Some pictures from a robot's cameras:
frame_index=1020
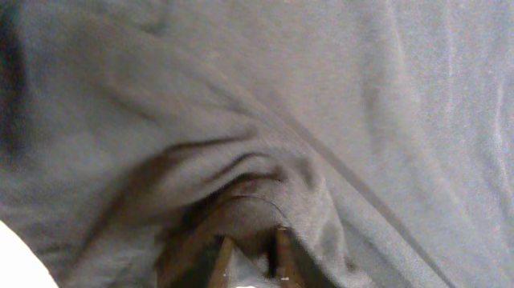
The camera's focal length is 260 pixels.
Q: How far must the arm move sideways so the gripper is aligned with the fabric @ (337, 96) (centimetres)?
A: right by 5.3 centimeters
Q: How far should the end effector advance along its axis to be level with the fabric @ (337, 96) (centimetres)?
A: about 9.8 centimeters
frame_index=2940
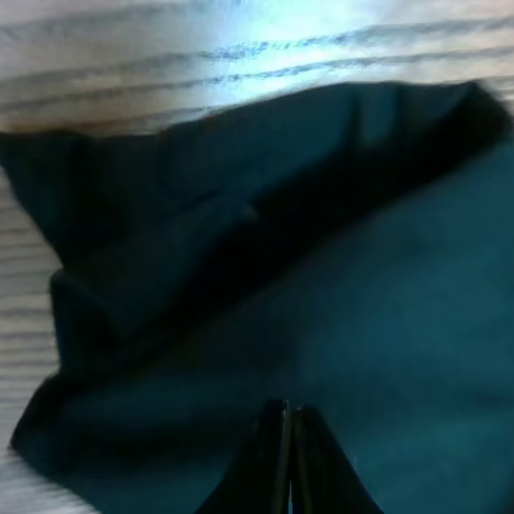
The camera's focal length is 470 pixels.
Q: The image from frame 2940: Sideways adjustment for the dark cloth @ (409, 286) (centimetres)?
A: right by 5.0 centimeters
